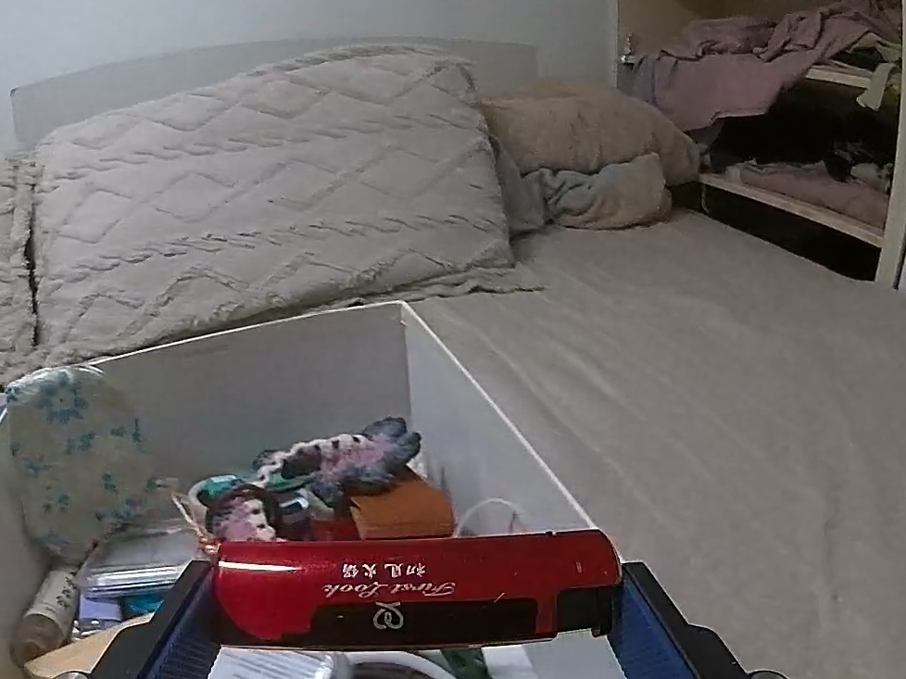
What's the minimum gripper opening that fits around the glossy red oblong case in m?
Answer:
0.021 m
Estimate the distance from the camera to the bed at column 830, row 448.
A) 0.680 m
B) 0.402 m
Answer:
B)
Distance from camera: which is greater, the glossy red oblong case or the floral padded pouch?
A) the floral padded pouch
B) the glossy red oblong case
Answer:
A)
